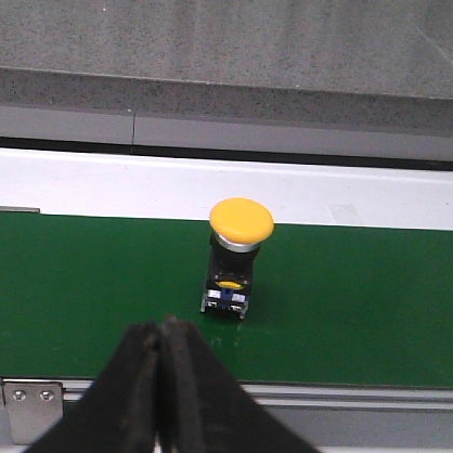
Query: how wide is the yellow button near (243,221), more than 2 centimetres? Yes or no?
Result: Yes.
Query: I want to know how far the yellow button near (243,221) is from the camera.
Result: Around 31.7 centimetres.
